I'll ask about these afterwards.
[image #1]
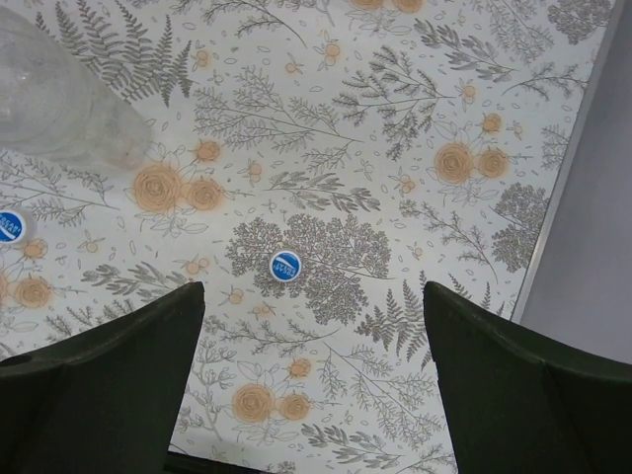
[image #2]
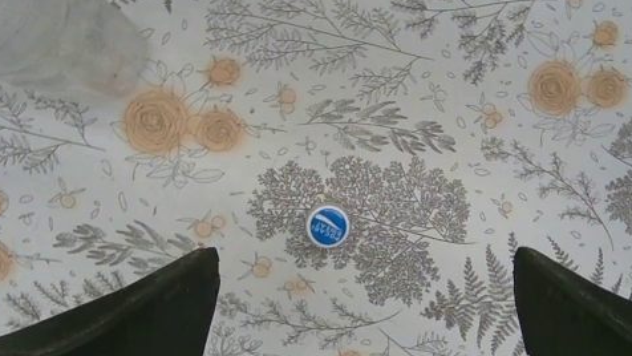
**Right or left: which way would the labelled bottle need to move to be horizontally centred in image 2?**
right

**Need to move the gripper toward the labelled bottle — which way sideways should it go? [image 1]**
left

